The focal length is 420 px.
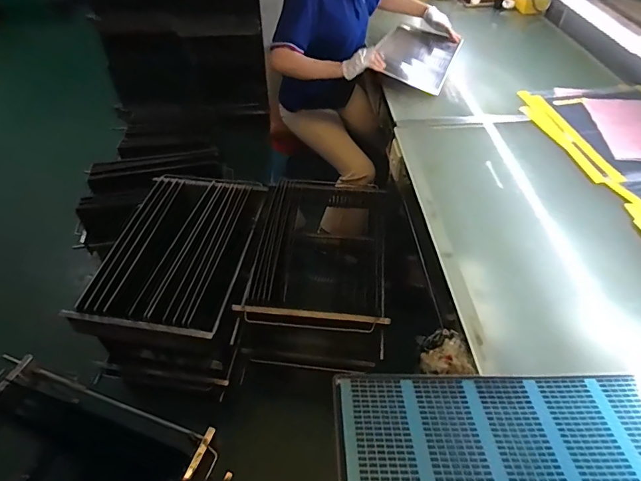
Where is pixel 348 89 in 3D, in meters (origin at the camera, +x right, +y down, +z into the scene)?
(0.111, -0.614, 1.731)

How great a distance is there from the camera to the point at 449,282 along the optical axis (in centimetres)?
83.2

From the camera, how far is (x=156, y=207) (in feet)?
4.472

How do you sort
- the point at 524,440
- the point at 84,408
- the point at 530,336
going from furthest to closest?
1. the point at 84,408
2. the point at 530,336
3. the point at 524,440

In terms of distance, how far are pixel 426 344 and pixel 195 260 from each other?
718 millimetres

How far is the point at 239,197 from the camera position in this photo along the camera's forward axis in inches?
55.53

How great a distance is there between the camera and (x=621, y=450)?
604 millimetres

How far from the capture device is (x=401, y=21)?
2160 millimetres

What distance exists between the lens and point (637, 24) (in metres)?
1.028

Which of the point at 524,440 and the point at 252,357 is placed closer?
the point at 524,440

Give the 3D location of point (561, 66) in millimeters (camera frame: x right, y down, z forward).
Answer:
(1116, -804, 1978)

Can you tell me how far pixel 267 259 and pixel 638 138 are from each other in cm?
108.9

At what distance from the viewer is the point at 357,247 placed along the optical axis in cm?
119.3

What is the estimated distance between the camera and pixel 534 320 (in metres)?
0.862

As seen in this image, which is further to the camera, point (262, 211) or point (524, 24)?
point (524, 24)

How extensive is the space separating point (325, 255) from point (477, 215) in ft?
2.498

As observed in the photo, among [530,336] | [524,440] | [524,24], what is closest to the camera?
[524,440]

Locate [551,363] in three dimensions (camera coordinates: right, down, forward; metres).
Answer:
(0.451, 0.241, 0.830)

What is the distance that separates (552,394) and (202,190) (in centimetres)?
115.8

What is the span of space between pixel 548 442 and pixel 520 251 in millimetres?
431

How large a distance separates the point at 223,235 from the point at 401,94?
78.2 cm

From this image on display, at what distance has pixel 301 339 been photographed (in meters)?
1.338

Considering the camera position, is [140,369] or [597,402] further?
[140,369]
